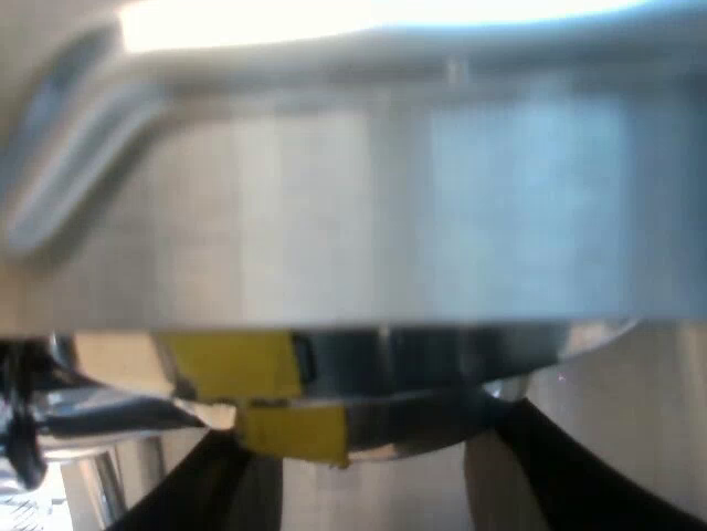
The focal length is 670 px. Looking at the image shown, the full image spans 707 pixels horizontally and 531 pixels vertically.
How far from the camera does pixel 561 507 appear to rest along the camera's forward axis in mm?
71

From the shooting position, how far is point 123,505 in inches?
7.35

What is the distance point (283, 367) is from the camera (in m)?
0.065

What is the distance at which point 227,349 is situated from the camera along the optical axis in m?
0.065

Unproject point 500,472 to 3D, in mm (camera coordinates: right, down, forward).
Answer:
(18, 25, 88)

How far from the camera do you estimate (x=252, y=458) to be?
0.281 ft

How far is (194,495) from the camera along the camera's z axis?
0.243ft

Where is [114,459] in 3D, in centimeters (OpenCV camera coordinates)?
(-6.7, 4.9, 18.3)

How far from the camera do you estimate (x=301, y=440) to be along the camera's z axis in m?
0.078

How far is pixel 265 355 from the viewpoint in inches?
2.55

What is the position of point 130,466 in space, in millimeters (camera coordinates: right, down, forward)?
(-64, 52, 186)

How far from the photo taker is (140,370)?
0.067 metres
